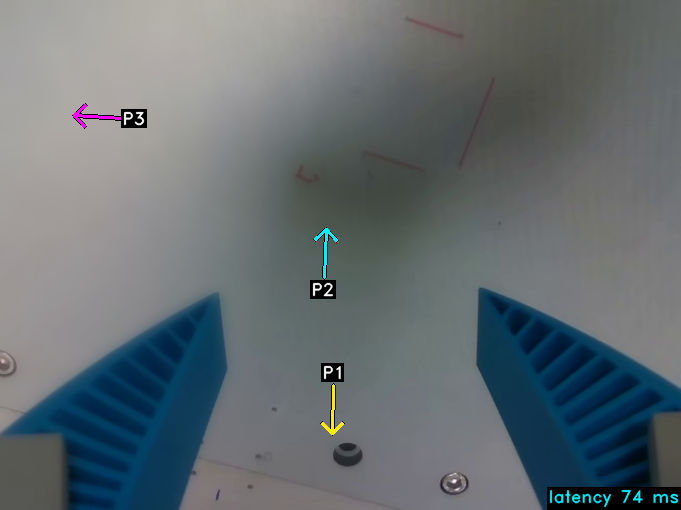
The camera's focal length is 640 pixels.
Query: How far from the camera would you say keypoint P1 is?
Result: 40.8 cm.
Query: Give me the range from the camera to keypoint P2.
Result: 34.6 cm.
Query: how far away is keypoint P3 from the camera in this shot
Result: 32.0 cm.
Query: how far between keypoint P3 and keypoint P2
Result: 13.7 cm.
